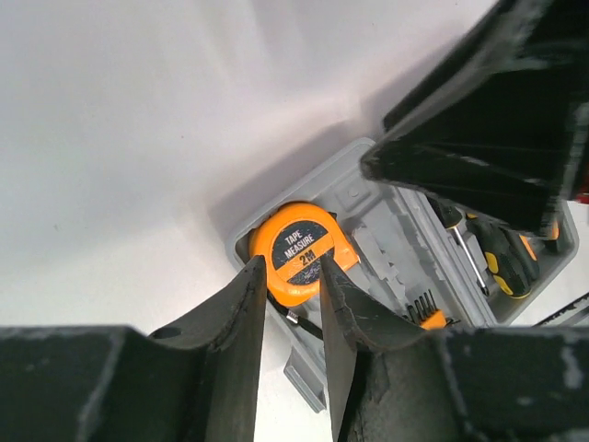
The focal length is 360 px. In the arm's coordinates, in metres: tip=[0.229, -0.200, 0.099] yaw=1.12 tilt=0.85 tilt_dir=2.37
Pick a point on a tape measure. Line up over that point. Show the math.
Tape measure: pixel (301, 232)
Going straight down, the gripper lands at: (255, 245)
Gap right in the picture ≈ 0.028 m
Gap up in the picture ≈ 0.007 m
Picture right, in the arm's axes = (cos(yaw), sin(yaw)) = (cos(1.12), sin(1.12)) = (0.436, 0.900)
Picture up, in the arm's axes = (-sin(yaw), cos(yaw)) = (-0.900, 0.436)
Move = gap right × picture right + gap up × picture up = 0.028 × (0.436, 0.900) + 0.007 × (-0.900, 0.436) = (0.006, 0.028) m
Goal = tip + move = (0.229, -0.200) + (0.006, 0.028) = (0.235, -0.172) m
Distance to move = √(0.006² + 0.028²) = 0.029 m
Lined up to begin with (within 0.02 m)? 0.029 ≥ 0.02, so no
